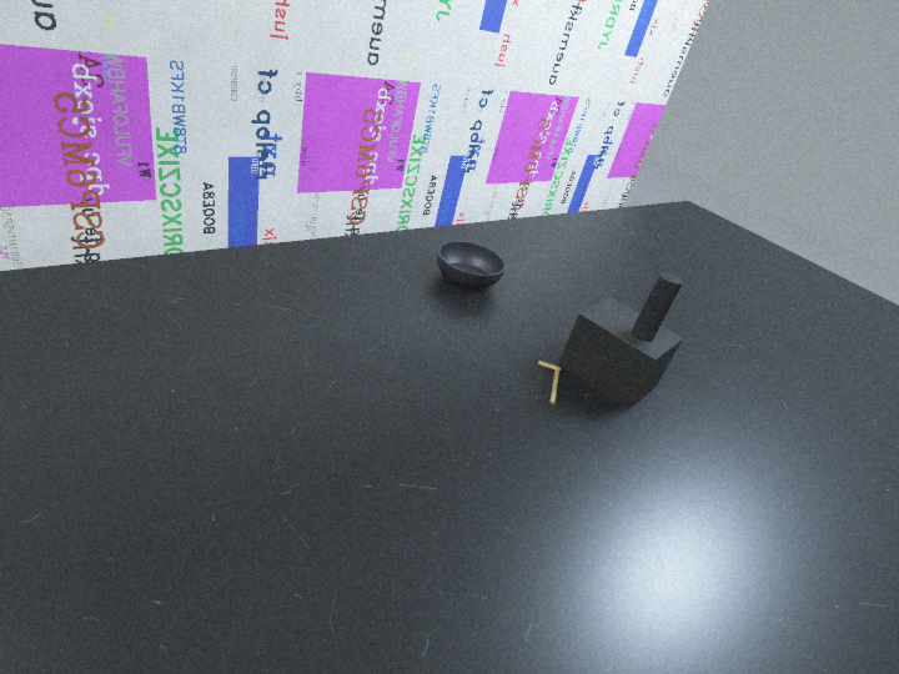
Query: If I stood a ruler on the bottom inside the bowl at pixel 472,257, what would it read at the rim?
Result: 2.6 centimetres.
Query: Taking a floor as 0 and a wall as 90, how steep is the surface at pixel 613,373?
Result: 90°.
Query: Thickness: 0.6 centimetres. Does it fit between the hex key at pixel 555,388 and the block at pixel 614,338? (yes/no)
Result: Yes.
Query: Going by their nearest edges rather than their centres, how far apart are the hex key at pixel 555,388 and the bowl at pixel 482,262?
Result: 13.3 centimetres.
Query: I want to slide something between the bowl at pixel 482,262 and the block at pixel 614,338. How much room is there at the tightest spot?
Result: 13.2 centimetres.
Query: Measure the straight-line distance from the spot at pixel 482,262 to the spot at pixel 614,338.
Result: 24.7 centimetres.
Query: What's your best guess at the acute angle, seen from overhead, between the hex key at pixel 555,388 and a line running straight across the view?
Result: 76°.
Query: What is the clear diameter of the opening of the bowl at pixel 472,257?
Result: 8.4 centimetres.
